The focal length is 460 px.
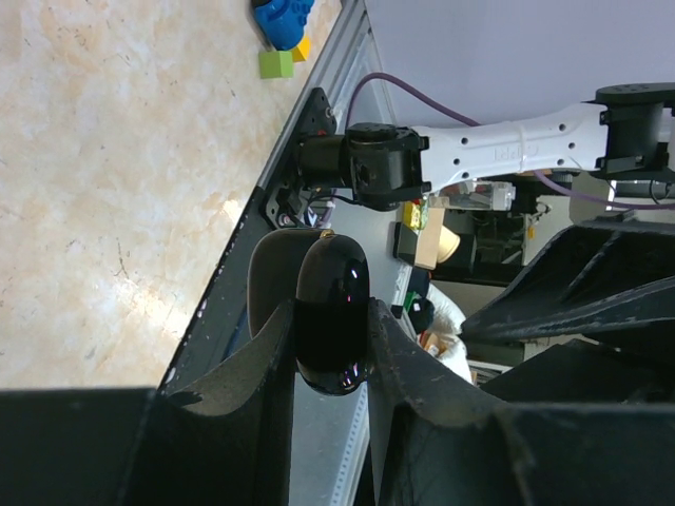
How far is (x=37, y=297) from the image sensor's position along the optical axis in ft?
0.91

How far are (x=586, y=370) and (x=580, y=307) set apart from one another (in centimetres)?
4.1

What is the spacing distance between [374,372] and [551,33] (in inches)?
28.07

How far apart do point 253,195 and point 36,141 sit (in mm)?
229

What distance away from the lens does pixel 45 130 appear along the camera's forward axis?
0.27m

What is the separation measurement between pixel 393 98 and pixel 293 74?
14.69 inches

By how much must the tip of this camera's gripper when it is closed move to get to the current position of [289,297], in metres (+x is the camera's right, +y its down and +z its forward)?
(-0.015, -0.004, 0.003)

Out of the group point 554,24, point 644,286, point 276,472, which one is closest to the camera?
point 276,472

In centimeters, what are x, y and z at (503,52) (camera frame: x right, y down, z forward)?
(25.6, -31.0, 70.0)

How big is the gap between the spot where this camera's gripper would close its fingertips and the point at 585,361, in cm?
12.6

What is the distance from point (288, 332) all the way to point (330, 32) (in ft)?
1.92

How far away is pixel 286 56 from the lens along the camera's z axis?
18.52 inches

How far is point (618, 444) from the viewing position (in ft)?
0.10

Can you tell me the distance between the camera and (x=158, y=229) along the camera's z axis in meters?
0.36

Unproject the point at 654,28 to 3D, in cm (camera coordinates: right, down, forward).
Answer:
(42.7, -30.2, 61.2)

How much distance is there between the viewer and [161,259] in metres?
0.37

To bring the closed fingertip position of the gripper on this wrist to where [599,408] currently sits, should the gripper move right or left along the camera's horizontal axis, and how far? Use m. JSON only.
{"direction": "right", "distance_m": 0.021}

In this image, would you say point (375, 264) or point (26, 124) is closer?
point (26, 124)

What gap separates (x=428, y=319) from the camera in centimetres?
324.6

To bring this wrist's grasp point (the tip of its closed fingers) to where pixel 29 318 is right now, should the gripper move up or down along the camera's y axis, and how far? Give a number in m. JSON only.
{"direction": "down", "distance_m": 0.021}

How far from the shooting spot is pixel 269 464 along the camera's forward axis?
0.255 ft

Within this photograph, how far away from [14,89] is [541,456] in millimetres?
317

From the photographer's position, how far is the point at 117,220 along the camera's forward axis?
32.6 cm

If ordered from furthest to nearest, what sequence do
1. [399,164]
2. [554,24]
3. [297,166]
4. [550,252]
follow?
[554,24] → [297,166] → [399,164] → [550,252]

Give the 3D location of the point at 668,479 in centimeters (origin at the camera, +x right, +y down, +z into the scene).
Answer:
(2.2, 1.5, 3.0)

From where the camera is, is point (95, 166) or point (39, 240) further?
point (95, 166)

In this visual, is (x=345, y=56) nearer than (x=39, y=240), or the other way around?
(x=39, y=240)
